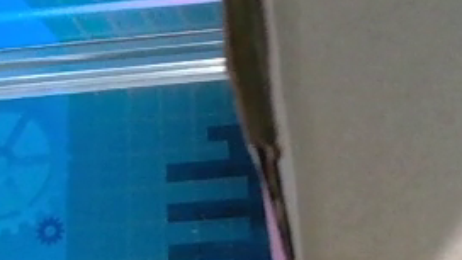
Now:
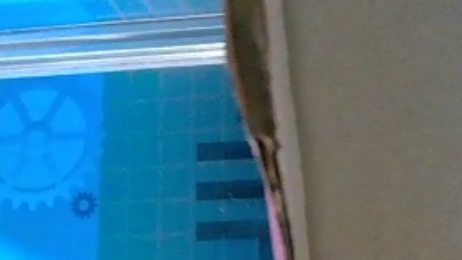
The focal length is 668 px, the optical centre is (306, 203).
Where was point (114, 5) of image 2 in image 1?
[78, 25]
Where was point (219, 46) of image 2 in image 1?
[188, 64]
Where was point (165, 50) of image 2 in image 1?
[131, 69]
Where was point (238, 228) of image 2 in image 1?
[212, 250]
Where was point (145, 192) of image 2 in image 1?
[114, 216]
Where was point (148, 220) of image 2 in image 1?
[118, 244]
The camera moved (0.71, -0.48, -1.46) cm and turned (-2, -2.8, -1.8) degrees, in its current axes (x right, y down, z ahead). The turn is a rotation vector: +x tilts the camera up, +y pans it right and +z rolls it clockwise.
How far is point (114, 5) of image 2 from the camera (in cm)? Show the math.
Same point in image 1: (78, 25)
Lens distortion: small
With the camera's turn undone = (78, 25) rotated by (2, 2.8, 1.8) degrees = (118, -4)
Shift in y = -4 - 5 = -9 px, too small to triangulate
Depth by eye ≈ 68.4 cm
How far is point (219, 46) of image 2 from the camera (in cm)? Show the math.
Same point in image 1: (188, 64)
Lens distortion: small
With the camera's turn undone = (188, 64) rotated by (2, 2.8, 1.8) degrees = (225, 37)
Shift in y = 37 - 46 = -9 px, too small to triangulate
Depth by eye ≈ 70.4 cm
